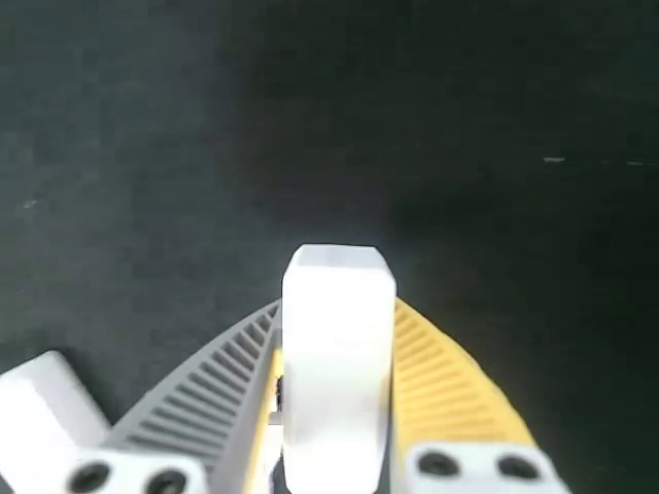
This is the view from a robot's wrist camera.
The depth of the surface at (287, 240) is 14.7 cm.
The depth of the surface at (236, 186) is 14.4 cm.
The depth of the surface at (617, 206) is 13.4 cm.
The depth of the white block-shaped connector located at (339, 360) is 10.3 cm.
